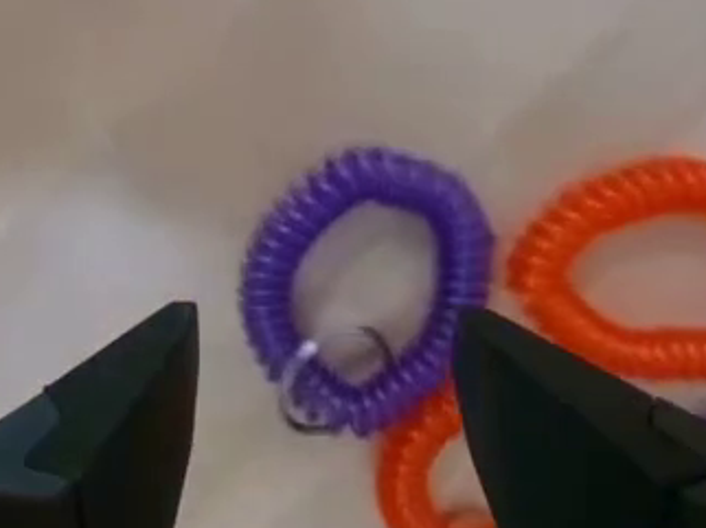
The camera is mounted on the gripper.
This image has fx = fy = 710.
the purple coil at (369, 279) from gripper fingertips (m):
0.034
